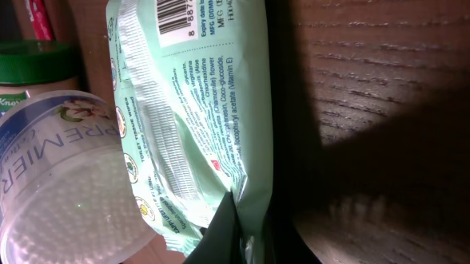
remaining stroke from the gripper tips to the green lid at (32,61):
13 cm
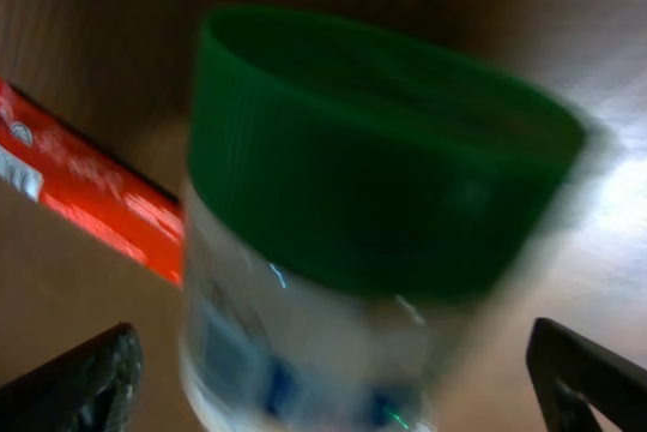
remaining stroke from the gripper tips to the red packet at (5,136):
6 cm
